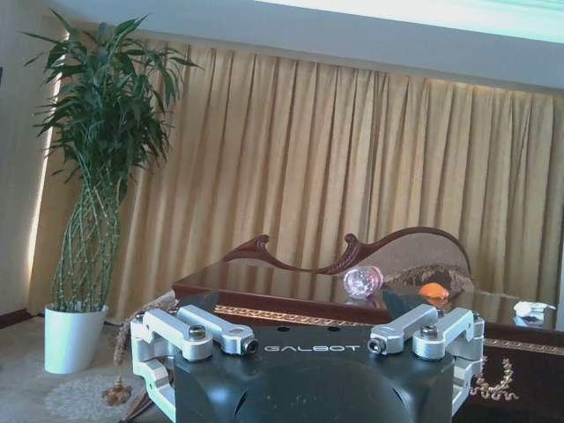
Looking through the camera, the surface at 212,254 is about 2.74 m away.
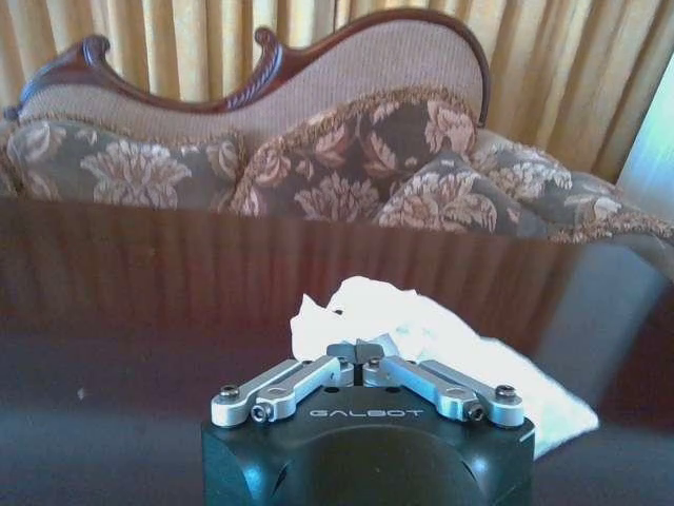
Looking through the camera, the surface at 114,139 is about 1.28 m away.
